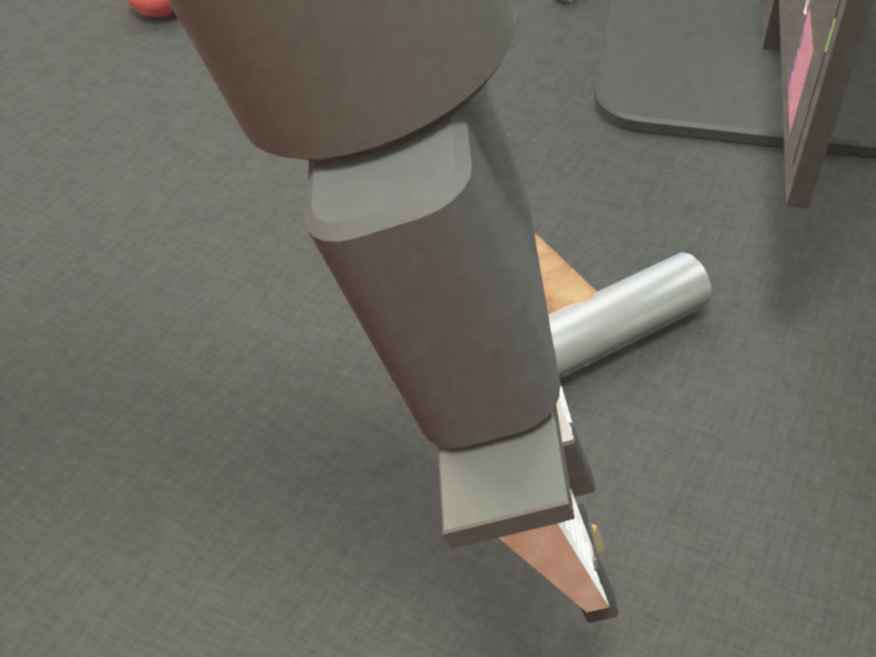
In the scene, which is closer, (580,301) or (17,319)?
(580,301)

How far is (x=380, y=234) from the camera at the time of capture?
16.7cm

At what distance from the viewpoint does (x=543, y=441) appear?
20.1cm

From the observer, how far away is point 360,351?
0.470m

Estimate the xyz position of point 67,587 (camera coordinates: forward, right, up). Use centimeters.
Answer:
(38.9, -13.4, -9.4)

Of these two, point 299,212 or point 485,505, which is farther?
point 299,212

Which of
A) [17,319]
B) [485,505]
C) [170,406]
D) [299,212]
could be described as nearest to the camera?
[485,505]

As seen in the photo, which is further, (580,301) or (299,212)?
(299,212)

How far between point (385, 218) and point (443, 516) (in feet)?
0.199

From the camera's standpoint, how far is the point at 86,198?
0.544m

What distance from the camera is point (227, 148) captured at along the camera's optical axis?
57.3cm

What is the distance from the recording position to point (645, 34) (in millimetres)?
632

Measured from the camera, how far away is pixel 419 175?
170mm

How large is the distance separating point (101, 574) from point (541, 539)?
0.758 feet

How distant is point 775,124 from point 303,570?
1.144 feet

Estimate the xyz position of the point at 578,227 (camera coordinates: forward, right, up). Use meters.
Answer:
(0.527, 0.069, 0.049)

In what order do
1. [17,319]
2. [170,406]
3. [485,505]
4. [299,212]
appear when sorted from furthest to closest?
[299,212] → [17,319] → [170,406] → [485,505]

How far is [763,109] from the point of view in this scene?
0.579 m

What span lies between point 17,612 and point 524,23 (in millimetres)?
450

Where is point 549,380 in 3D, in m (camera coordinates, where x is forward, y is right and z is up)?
(0.200, 0.021, -0.010)

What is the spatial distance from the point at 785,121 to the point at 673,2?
25.7 centimetres

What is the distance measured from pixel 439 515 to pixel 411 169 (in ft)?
0.845

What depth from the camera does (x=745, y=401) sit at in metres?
0.449
